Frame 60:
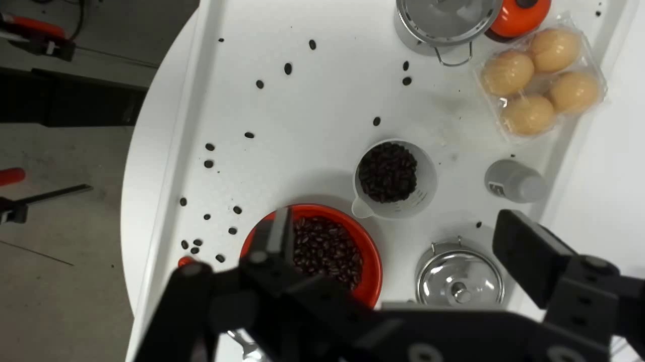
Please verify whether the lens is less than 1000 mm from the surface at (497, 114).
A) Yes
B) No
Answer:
A
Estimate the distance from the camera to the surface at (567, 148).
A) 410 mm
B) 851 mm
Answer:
A
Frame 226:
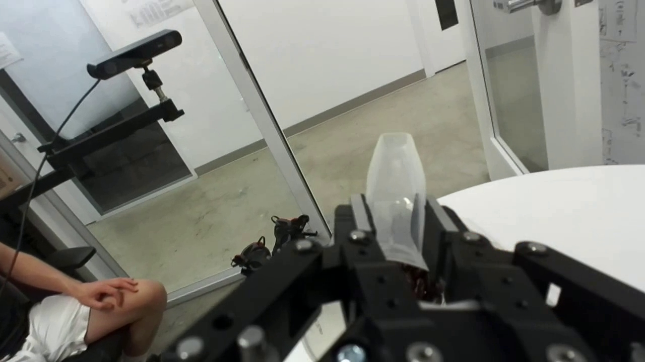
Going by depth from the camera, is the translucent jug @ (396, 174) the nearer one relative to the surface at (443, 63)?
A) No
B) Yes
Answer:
B
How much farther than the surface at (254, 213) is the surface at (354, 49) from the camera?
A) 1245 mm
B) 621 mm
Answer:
B
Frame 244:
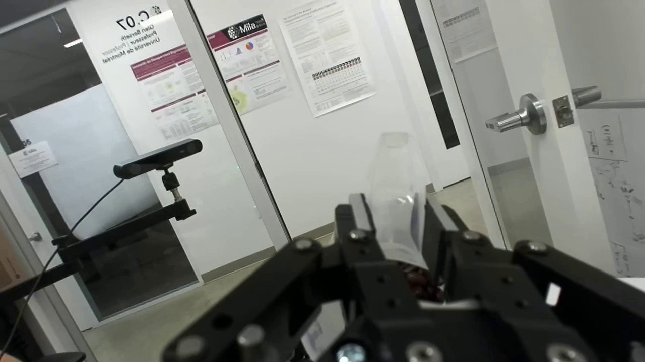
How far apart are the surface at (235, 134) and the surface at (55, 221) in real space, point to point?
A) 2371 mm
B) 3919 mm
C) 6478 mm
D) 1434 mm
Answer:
A
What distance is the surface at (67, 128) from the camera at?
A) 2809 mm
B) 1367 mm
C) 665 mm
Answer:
A
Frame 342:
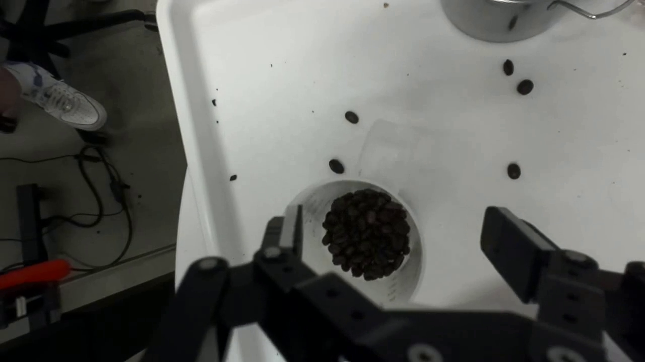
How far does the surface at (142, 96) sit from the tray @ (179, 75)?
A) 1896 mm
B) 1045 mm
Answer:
B
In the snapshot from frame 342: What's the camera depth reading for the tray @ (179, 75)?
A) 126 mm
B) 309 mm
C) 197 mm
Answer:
B
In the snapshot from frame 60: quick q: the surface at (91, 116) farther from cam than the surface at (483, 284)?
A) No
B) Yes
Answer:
B
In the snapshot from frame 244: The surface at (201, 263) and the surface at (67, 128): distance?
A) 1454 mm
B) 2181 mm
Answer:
A
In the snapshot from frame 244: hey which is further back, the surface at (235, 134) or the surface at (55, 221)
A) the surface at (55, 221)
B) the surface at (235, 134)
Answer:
A
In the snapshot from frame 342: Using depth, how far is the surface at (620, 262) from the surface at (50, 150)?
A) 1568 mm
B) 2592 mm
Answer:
A
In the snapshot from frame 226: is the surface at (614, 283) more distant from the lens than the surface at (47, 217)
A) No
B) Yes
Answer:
A
